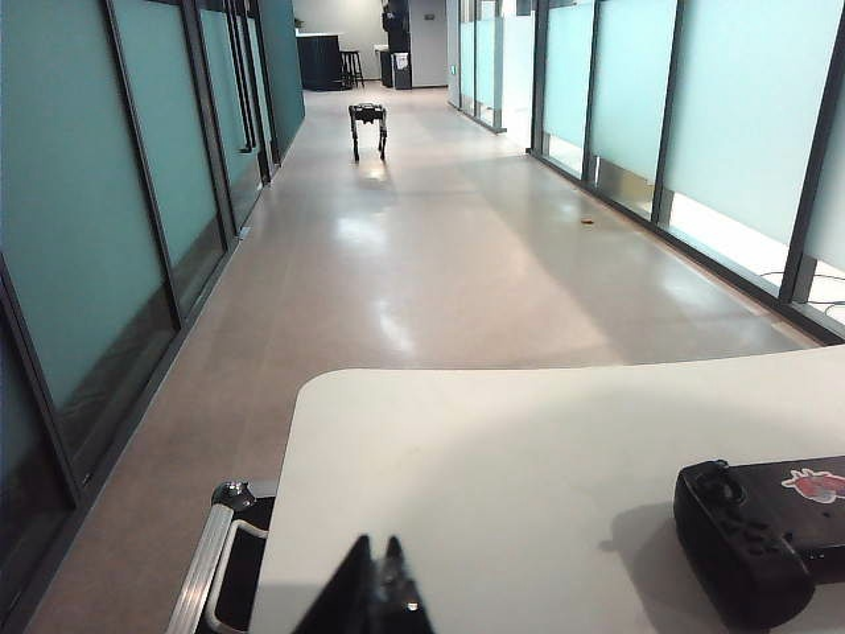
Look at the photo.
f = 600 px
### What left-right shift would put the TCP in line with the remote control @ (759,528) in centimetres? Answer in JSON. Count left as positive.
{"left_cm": -20.1}

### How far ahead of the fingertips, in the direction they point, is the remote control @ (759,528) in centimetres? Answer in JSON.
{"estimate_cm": 18.9}

